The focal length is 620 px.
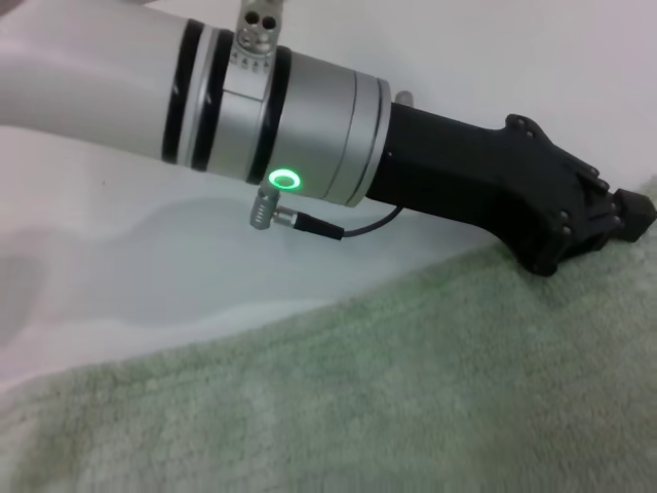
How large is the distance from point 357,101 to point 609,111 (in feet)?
0.69

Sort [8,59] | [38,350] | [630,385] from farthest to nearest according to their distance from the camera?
[38,350], [630,385], [8,59]

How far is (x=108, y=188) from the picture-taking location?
0.40m

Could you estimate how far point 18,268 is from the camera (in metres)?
0.36

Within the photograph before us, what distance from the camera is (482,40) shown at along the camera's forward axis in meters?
0.45

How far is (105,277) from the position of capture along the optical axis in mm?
347

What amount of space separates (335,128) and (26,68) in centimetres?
11.1

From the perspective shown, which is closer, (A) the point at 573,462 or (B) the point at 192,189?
(A) the point at 573,462

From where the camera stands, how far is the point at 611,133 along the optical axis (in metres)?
0.37

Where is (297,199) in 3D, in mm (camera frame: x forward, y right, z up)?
(364, -22, 28)

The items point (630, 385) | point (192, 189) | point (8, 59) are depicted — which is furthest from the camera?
point (192, 189)

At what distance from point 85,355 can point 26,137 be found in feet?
0.69

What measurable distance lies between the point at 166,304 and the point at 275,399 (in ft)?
0.31

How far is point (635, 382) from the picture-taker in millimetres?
259

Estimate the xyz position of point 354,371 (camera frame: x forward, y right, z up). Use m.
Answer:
(0.275, 0.009, -0.055)

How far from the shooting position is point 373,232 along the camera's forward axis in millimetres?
343

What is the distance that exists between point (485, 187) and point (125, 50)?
0.15 meters

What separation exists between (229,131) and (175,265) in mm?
136

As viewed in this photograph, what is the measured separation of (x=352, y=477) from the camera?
9.65 inches

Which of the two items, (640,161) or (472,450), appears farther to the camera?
(640,161)

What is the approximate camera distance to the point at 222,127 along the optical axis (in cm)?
23.0

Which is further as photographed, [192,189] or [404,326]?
[192,189]

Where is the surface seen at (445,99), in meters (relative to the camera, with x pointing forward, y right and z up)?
(0.414, 0.073, 0.099)
